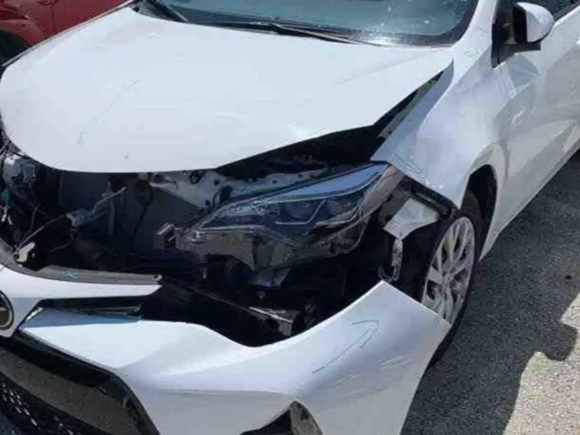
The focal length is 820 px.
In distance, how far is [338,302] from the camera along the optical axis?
2.36 meters

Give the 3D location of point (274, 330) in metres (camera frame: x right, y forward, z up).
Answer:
(-0.04, 2.24, -0.31)

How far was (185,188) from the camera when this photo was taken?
8.19 feet

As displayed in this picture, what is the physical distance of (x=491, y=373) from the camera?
10.7 ft

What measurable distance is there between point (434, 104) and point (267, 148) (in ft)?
2.30

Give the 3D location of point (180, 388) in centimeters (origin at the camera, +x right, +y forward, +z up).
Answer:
(-28, 211, -44)

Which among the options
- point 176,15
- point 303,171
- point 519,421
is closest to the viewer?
point 303,171

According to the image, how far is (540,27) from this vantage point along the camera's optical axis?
321 cm

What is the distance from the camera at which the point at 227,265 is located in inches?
94.4

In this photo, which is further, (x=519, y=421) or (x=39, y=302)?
(x=519, y=421)

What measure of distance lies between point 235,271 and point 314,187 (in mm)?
337

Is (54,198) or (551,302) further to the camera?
(551,302)

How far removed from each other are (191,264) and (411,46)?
4.21 feet

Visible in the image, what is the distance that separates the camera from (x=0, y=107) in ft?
9.71

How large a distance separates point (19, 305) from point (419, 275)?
1248 mm

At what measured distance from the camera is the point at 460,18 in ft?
10.6

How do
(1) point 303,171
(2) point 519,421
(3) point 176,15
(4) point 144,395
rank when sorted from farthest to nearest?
1. (3) point 176,15
2. (2) point 519,421
3. (1) point 303,171
4. (4) point 144,395

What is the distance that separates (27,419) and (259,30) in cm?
175

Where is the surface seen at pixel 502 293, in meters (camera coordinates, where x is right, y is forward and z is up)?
(0.99, 3.86, -0.35)

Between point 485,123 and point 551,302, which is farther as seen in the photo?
point 551,302

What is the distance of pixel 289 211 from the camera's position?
2.36 m

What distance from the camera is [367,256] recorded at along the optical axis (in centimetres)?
245

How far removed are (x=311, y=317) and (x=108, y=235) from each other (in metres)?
0.72
